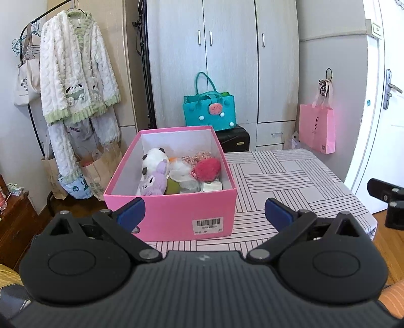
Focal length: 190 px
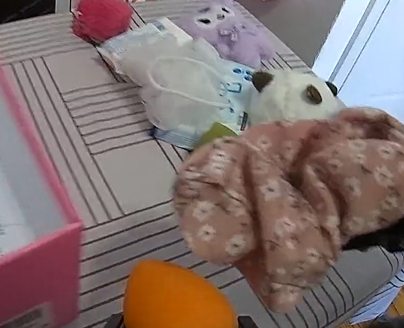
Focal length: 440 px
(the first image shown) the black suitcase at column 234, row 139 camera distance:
1088 mm
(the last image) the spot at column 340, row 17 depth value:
904 mm
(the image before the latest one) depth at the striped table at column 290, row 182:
449 mm
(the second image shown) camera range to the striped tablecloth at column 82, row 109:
359 mm
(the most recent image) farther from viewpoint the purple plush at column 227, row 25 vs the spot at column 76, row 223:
the purple plush at column 227, row 25
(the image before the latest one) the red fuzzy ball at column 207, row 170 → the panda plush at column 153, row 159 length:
139 mm
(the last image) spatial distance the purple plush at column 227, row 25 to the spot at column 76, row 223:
329 mm
